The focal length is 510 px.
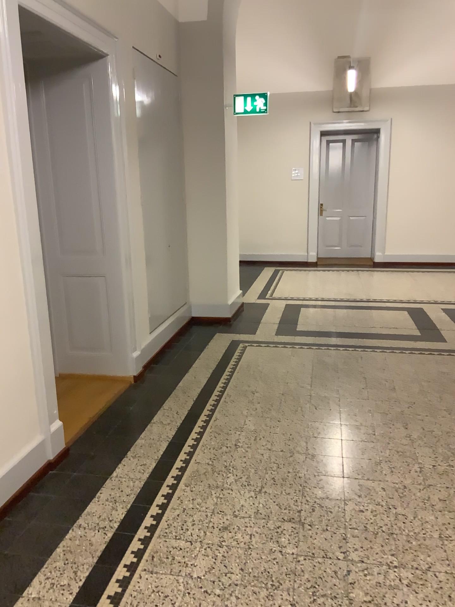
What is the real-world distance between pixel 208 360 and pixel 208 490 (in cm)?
188

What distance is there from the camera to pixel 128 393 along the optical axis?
12.0 ft

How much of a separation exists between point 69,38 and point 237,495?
2740 millimetres

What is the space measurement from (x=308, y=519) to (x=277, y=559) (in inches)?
11.7

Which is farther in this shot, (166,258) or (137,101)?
(166,258)

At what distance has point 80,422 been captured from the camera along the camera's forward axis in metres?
3.20

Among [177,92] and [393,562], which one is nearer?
[393,562]

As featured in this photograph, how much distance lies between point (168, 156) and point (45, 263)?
1.66 meters

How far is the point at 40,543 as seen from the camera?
2145 mm

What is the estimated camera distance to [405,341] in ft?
15.5

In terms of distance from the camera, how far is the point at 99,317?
386cm

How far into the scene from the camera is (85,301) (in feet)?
12.6

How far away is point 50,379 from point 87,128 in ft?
5.93

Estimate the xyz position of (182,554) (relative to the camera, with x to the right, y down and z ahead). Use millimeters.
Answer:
(-180, 1051, 2061)

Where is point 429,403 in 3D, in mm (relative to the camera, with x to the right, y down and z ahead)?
(1365, 716, 3410)

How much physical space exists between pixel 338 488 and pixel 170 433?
106 centimetres

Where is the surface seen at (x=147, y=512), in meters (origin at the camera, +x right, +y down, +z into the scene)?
(-0.37, 0.99, 2.33)

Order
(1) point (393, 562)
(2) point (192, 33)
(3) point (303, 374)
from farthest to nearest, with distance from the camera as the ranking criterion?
(2) point (192, 33) > (3) point (303, 374) > (1) point (393, 562)

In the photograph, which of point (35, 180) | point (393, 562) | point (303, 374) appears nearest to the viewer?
point (393, 562)

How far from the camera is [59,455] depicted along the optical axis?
278cm

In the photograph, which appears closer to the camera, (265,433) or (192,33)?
(265,433)

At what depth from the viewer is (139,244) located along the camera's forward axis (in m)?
3.91

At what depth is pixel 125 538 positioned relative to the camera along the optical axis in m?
2.16
